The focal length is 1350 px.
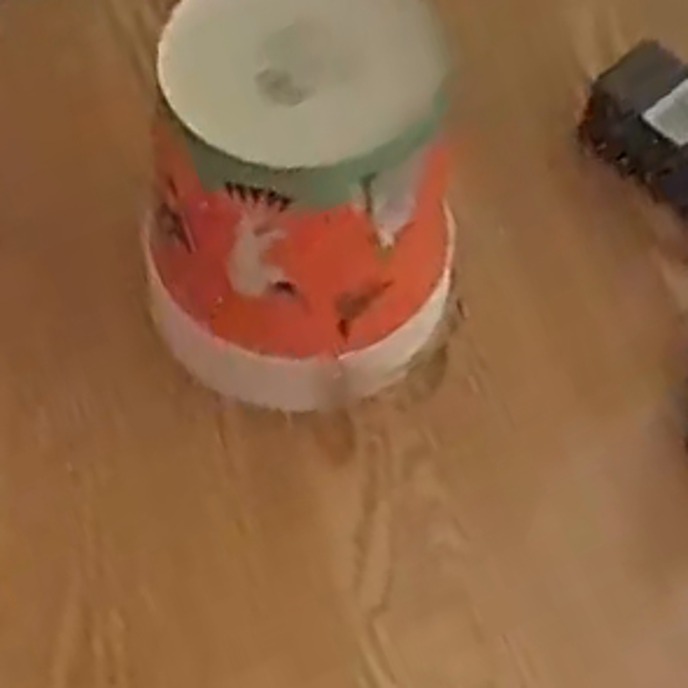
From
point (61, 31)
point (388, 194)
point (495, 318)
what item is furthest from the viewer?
point (61, 31)

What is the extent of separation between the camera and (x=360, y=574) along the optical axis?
0.68 metres

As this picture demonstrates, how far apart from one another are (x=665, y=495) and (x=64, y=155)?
410 millimetres

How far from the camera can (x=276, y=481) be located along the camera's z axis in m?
0.71

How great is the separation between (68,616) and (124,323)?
18.7cm

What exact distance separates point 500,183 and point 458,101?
0.278ft

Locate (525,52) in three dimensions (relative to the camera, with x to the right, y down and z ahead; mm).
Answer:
(117, -189, 910)

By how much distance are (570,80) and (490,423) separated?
0.26 m

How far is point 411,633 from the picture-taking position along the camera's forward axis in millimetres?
668

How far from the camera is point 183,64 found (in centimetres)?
62.3

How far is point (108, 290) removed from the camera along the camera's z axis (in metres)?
0.79

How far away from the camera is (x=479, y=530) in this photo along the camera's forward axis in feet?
2.32

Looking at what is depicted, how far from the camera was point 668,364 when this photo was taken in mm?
776

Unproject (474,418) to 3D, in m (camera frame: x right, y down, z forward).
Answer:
(0.071, 0.041, 0.749)

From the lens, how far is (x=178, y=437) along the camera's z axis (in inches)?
28.50

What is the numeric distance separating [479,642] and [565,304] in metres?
0.22

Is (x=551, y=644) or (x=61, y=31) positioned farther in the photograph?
(x=61, y=31)

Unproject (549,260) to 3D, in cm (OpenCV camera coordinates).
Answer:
(12.0, -4.9, 81.3)

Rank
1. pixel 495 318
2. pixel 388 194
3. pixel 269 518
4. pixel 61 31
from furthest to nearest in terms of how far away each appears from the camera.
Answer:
pixel 61 31, pixel 495 318, pixel 269 518, pixel 388 194

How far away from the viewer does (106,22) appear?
2.980 feet

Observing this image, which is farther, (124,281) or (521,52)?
(521,52)

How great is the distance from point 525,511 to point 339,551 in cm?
10.4

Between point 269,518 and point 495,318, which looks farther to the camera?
point 495,318
